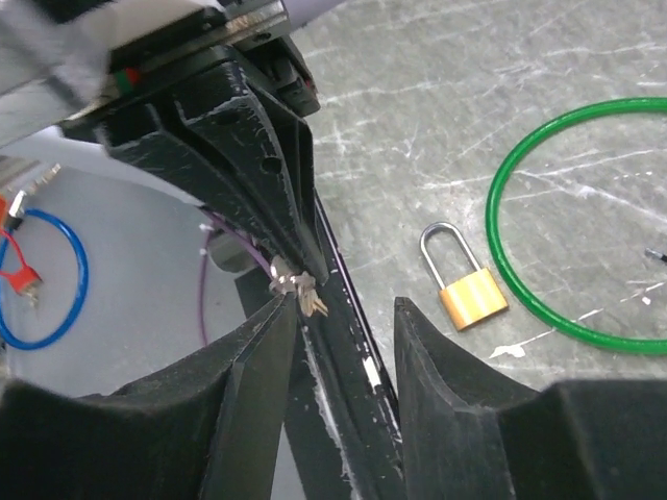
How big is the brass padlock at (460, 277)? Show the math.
Actual span ≈ 11.6 cm
Edges: (431, 225), (483, 318)
Apparent span = √((483 - 431)² + (318 - 225)²) = 107 px
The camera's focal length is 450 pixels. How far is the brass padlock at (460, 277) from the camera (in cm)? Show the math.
Depth = focal length × actual span / apparent span = 450 × 11.6 / 107 = 48.8 cm
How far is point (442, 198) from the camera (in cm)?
50.4
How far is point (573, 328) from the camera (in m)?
0.421
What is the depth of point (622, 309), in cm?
42.1
